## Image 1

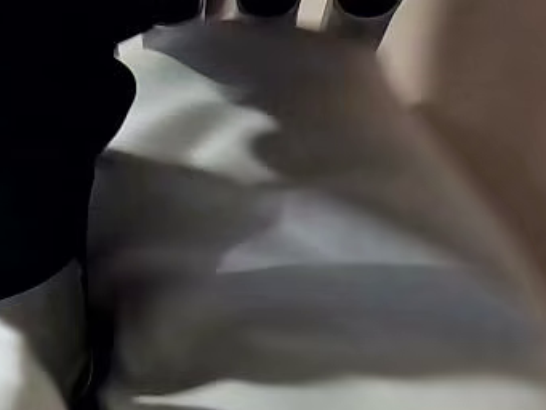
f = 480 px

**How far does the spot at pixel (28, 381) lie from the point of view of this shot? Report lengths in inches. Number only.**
2.6

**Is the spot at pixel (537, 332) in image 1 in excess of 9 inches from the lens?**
No.

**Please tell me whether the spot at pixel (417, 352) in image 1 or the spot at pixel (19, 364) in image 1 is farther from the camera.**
spot at pixel (417, 352) in image 1

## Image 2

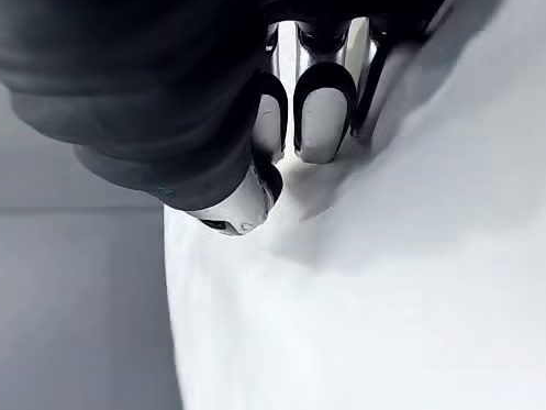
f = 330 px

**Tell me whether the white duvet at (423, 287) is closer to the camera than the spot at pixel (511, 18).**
No.

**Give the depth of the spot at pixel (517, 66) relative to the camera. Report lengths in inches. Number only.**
2.2

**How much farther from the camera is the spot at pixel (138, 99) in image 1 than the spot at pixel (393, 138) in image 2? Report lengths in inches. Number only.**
1.2

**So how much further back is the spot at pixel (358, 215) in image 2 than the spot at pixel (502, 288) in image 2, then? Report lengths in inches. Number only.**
1.5

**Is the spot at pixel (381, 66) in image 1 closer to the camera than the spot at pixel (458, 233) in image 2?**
No.

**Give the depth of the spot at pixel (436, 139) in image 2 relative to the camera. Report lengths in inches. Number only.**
2.7

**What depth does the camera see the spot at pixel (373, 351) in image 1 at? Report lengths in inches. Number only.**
4.5

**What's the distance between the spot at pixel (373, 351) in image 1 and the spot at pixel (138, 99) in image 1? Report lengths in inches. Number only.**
3.2

